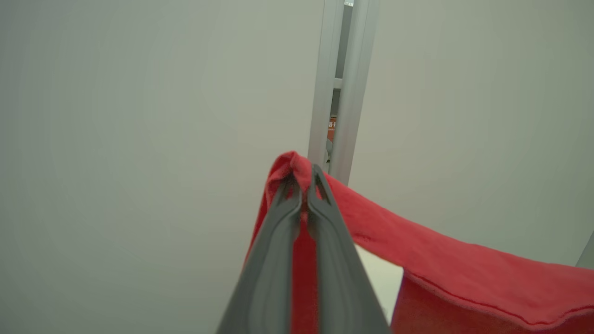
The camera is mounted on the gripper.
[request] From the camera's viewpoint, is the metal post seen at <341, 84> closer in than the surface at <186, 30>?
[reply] no
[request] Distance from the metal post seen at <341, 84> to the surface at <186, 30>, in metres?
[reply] approx. 0.232 metres
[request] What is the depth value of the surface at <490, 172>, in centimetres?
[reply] approx. 47.8 centimetres
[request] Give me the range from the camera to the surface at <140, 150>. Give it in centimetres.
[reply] approx. 32.6 centimetres
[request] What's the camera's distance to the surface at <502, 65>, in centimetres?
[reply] approx. 41.2 centimetres
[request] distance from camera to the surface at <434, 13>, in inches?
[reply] approx. 14.1 inches
